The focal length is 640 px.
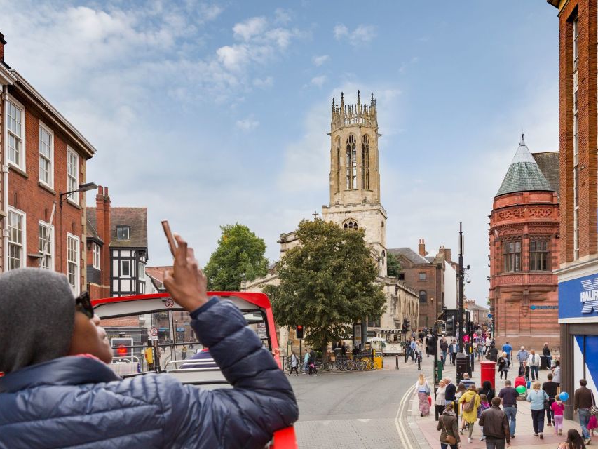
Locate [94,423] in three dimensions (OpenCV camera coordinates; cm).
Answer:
(-54, 52, 168)

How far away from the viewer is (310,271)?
4096 centimetres

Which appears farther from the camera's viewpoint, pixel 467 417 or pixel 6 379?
pixel 467 417

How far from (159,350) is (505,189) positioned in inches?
1695

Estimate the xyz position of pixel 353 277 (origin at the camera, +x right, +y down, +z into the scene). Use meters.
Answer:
(3.53, 3.42, 41.69)

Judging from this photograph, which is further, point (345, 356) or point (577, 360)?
point (345, 356)

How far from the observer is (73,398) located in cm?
170

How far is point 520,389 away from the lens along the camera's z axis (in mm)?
19538

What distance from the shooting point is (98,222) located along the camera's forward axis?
36.0 m

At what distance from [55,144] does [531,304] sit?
114 ft

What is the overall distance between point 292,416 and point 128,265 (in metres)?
44.3

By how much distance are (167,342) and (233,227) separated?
69.2 m

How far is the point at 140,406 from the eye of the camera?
67.5 inches

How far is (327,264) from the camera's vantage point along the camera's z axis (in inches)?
1623

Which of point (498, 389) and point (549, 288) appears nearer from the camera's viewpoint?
point (498, 389)

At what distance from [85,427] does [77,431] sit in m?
0.02

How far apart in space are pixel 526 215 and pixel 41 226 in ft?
114

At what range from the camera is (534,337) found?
4387cm

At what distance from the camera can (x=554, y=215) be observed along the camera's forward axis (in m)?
44.5

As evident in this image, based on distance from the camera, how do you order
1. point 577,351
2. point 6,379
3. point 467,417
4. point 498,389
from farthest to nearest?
point 498,389
point 577,351
point 467,417
point 6,379

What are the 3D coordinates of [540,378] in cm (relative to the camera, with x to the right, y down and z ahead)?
(1199, 765, 3224)

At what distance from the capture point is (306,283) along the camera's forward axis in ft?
132

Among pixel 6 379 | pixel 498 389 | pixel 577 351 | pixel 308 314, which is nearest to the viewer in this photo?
pixel 6 379
